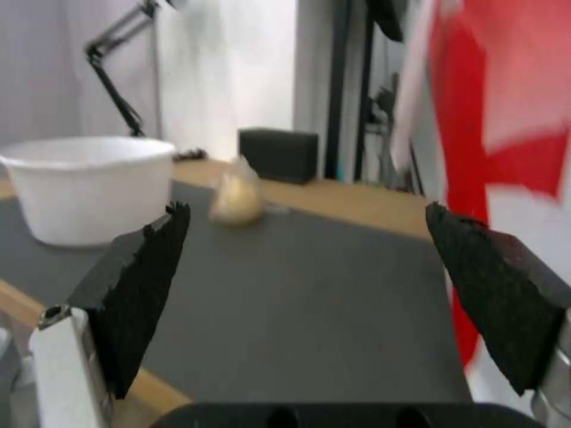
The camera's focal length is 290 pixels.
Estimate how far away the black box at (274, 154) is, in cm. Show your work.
Actual size ~ 21.4 cm
Opposite edges: (240, 151), (317, 159)
Size in pixels = sqrt((317 - 240)**2 + (159 - 151)**2) = 77 px
Distance = focal length * actual size / size in pixels = 290 * 21.4 / 77 = 80.6 cm
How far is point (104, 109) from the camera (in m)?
1.11
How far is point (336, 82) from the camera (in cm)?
91.5
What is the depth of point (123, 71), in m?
1.05
